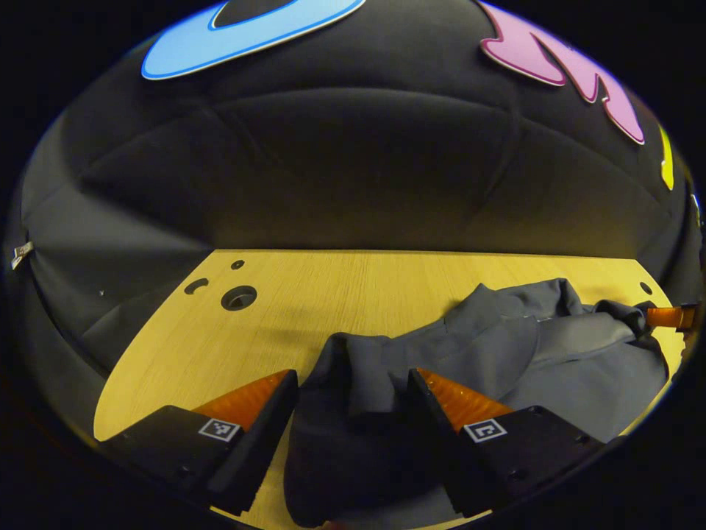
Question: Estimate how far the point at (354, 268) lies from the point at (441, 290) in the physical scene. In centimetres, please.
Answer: 12.7 cm

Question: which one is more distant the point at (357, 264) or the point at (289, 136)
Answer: the point at (357, 264)

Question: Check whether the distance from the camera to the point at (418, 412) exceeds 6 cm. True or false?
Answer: true

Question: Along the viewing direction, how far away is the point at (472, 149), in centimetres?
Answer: 20.6 cm

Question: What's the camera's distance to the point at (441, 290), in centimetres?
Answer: 29.1 cm

